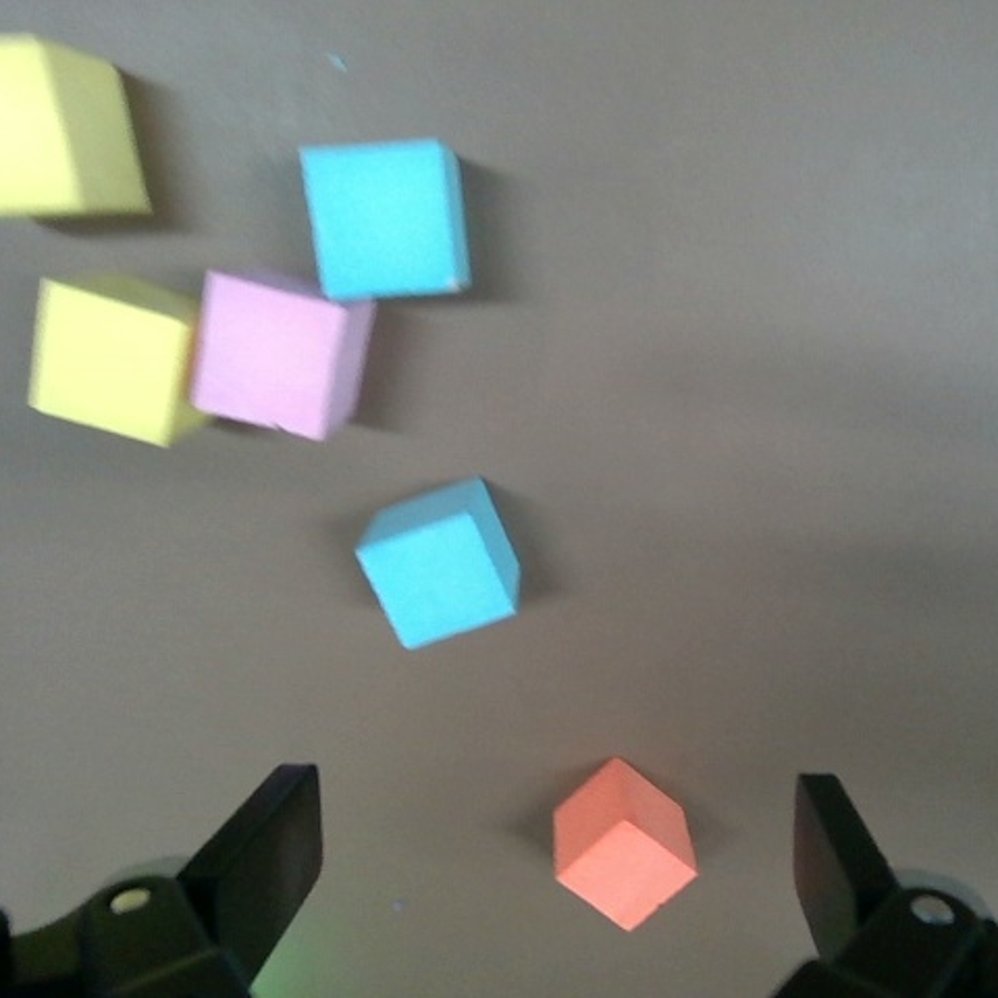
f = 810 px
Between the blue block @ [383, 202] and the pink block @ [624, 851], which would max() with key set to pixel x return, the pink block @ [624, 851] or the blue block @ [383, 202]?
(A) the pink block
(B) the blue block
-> A
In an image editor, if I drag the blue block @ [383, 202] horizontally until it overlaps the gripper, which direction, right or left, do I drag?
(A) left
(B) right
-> B
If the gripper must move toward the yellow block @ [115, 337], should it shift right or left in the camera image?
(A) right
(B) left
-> B
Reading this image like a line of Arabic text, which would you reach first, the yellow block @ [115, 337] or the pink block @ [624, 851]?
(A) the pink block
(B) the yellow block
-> A
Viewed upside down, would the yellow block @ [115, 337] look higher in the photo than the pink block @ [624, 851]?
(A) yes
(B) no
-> B
